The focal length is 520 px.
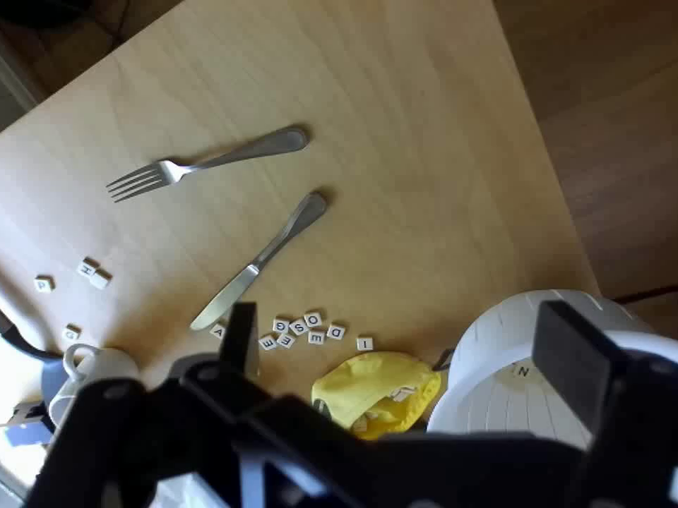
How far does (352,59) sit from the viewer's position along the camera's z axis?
46.9 cm

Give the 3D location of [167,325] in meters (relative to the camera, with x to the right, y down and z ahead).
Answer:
(-0.220, 0.092, 0.647)

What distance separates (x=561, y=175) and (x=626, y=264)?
12.13 inches

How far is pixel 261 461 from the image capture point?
0.300 ft

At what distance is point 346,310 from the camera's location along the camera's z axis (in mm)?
614

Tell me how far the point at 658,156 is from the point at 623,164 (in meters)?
0.070

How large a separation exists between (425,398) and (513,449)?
0.562 meters

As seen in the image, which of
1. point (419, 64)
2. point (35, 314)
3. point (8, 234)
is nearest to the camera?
point (419, 64)

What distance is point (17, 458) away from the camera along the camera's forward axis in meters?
0.830

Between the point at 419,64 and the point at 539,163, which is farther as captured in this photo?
the point at 539,163

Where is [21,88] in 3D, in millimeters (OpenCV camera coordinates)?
(-774, -404, 1215)

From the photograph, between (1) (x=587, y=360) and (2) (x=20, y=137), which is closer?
(1) (x=587, y=360)

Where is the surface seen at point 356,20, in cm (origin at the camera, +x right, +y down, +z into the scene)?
(1.4, -20.3, 45.2)

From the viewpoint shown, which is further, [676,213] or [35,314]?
[676,213]

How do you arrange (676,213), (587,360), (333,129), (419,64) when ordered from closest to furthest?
1. (587,360)
2. (419,64)
3. (333,129)
4. (676,213)

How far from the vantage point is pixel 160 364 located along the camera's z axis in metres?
0.684

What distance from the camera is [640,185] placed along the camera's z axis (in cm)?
124.6

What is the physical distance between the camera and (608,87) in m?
1.146

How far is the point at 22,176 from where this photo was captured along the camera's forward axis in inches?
21.78

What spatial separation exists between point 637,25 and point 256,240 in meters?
0.963

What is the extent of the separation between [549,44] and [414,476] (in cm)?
121.7

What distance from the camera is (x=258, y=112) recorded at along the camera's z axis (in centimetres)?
49.9

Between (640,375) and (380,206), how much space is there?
0.431 meters
